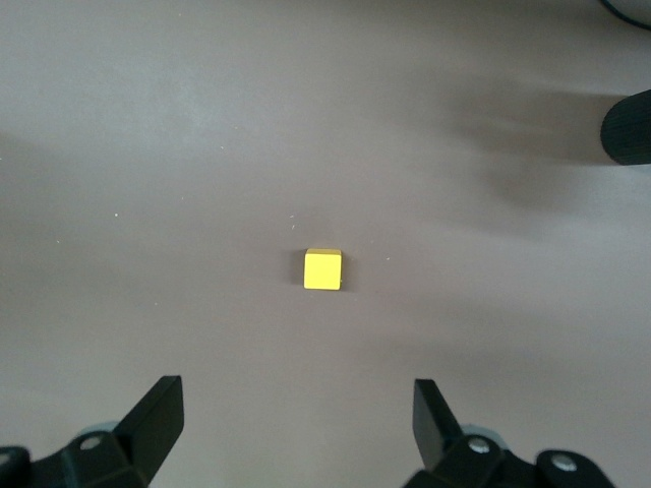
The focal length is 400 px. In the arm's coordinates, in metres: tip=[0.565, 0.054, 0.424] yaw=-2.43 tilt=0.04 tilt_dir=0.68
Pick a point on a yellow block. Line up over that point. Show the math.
Yellow block: at (321, 261)
Going straight down, the gripper lands at: (327, 257)
Error right in the image ~ -0.008 m
Error up in the image ~ -0.005 m
Image right, in the arm's axes = (cos(yaw), sin(yaw)) = (cos(-2.43), sin(-2.43)) = (-0.757, -0.653)
Image up, in the arm's axes = (-sin(yaw), cos(yaw)) = (0.653, -0.757)
Move = error right * image right + error up * image up = -0.008 * (-0.757, -0.653) + (-0.005) * (0.653, -0.757) = (0.003, 0.009) m
New position = tip + move = (0.565, 0.054) + (0.003, 0.009) = (0.568, 0.063) m
Distance to move = sqrt(0.003**2 + 0.009**2) = 0.009 m
Lined up already (within 0.02 m)? 0.009 < 0.02, so yes
